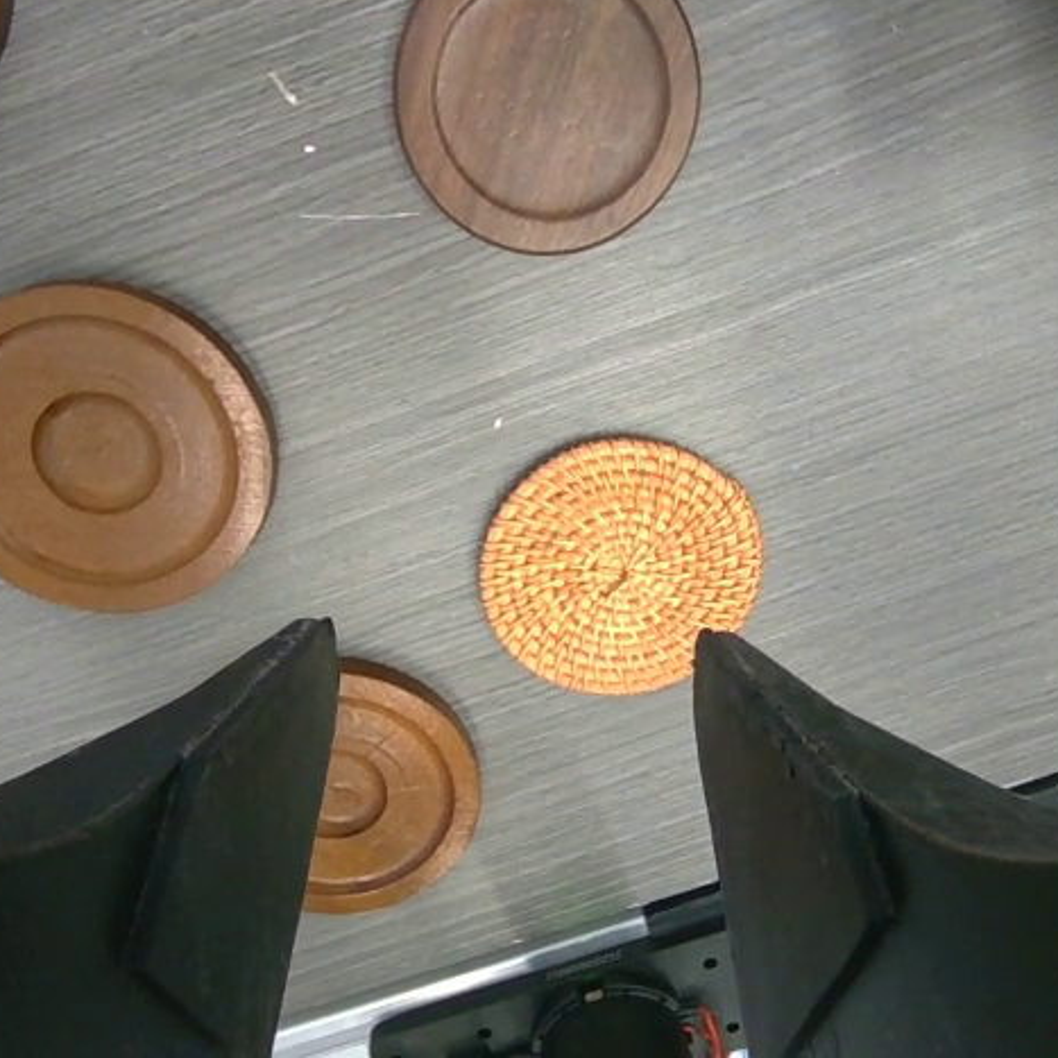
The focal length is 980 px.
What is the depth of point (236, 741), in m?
0.098
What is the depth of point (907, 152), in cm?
30.4
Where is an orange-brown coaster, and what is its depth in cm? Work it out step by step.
Location: (91, 413)
Endpoints: (95, 286), (95, 608)
Size in pixels = 608 - 286 = 322 px
Real size ≈ 10.7 cm
Distance from the camera = focal length * real size / size in pixels = 980 * 10.7 / 322 = 32.6 cm
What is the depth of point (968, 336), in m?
0.327
